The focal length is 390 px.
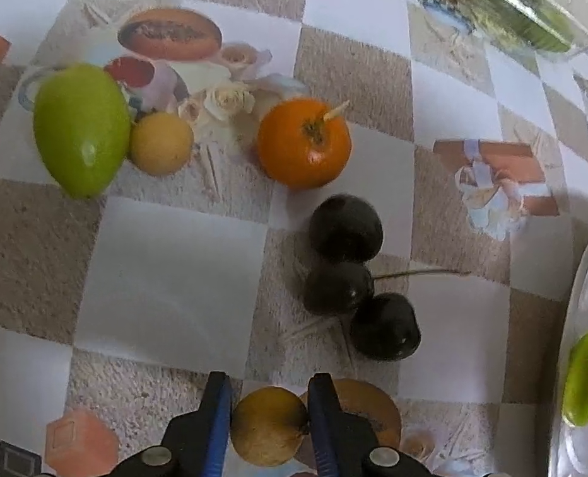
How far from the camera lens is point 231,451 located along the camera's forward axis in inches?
5.00

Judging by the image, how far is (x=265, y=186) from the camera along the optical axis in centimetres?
16.0

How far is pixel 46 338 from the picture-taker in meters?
0.120

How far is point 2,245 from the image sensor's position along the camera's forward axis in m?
0.124

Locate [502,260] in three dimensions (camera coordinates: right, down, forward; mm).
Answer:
(112, 9, 186)

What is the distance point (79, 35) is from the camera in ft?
0.514

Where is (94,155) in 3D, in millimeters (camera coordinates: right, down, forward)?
(-67, -30, 117)

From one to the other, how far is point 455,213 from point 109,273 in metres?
0.161

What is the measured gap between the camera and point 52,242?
0.428 feet

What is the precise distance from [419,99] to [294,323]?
140 millimetres

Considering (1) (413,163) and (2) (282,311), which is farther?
(1) (413,163)

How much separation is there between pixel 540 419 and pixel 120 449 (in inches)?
8.36

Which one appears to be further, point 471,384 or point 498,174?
point 498,174

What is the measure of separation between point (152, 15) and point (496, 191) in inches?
8.19

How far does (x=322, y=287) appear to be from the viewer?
0.136 metres

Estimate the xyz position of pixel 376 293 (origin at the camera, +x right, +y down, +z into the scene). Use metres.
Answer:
(0.035, 0.023, 0.160)

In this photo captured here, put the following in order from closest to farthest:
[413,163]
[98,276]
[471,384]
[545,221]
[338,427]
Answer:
1. [338,427]
2. [98,276]
3. [471,384]
4. [413,163]
5. [545,221]

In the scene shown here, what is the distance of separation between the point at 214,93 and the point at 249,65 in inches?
0.99

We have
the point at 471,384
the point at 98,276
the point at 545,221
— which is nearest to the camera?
the point at 98,276

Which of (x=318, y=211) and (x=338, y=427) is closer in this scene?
(x=338, y=427)

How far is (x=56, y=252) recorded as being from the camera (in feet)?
0.426

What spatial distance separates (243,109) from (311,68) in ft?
0.152

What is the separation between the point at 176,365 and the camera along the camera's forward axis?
132mm
